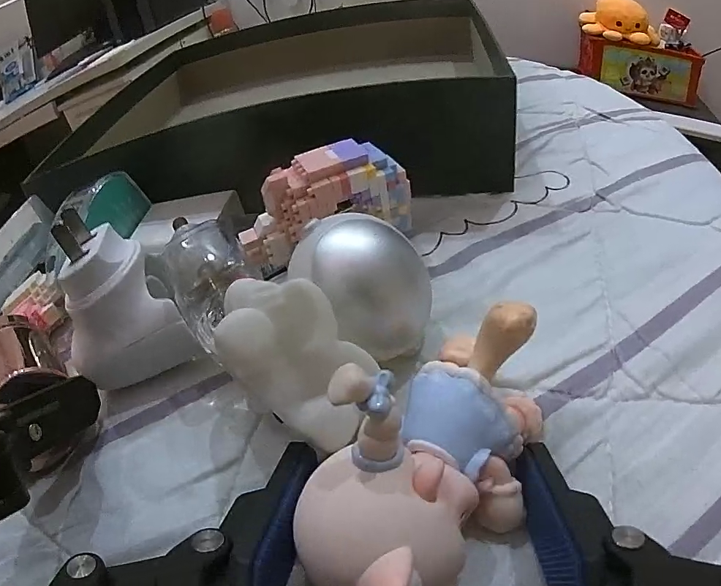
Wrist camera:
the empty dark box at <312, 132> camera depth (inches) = 7.3
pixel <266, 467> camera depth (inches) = 4.9
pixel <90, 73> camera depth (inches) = 36.7
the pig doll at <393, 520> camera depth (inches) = 3.0
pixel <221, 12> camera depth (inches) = 46.3
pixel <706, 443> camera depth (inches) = 3.8
